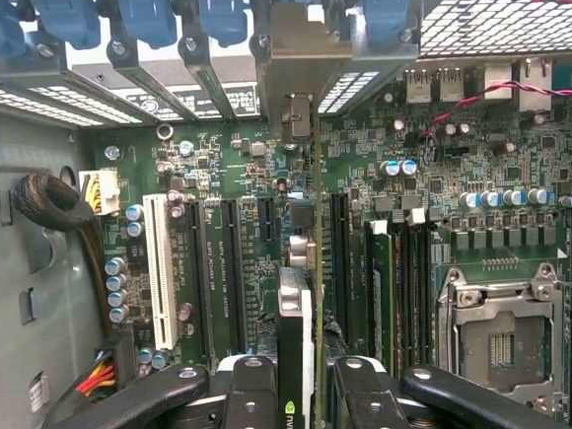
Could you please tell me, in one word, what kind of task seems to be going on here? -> Disassembly or assembly can't be told apart here, so the safest single word is "hardware".
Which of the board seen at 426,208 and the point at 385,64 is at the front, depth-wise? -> The point at 385,64 is the nearer one.
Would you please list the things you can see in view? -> I can see a green motherboard, an upright card, expansion slots, a CPU socket, capacitors, cables, blue latches, a metal case and a black gripper.
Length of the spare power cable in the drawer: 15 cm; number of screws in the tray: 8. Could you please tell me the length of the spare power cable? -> The spare power cable is 15 cm long.
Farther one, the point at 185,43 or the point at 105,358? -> Looks like the point at 105,358.
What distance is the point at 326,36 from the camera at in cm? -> I'd estimate 11.0 centimetres.
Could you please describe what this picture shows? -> The picture shows a black gripper reaching into an open computer case, with its jaws around a card standing upright over a green circuit board.
